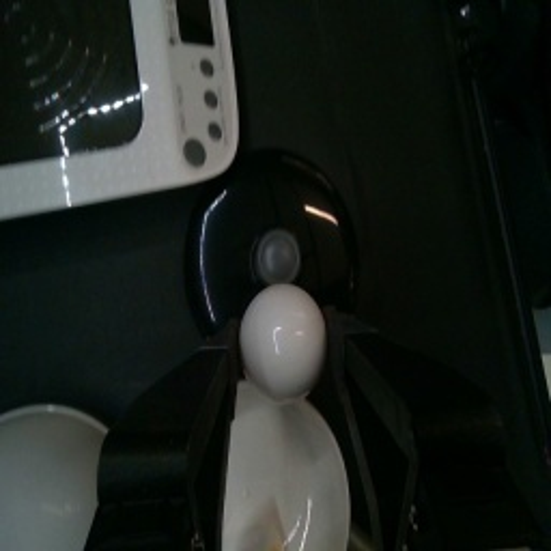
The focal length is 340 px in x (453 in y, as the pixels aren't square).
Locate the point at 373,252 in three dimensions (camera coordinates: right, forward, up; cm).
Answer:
(7.4, 25.9, 1.4)

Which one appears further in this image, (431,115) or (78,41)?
(431,115)

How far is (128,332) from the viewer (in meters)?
0.21

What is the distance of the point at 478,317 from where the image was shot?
0.906 feet

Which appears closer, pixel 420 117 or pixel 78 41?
pixel 78 41

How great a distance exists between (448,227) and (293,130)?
13.9 centimetres

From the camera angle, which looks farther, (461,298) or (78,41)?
(461,298)

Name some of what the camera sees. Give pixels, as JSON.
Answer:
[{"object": "black round pan", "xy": [276, 233]}]

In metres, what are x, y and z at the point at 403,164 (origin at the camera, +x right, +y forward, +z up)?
(0.100, 0.265, 0.067)

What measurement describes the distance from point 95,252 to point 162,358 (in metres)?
0.06

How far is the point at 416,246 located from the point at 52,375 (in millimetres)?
261

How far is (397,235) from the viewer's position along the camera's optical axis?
0.865 feet

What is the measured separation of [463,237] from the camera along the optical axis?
0.28 meters

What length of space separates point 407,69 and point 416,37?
2.2 cm

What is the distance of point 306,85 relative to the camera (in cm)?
25.0

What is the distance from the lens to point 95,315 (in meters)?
0.20

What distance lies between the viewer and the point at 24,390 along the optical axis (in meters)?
0.20

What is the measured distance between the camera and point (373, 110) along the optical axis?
0.855 feet
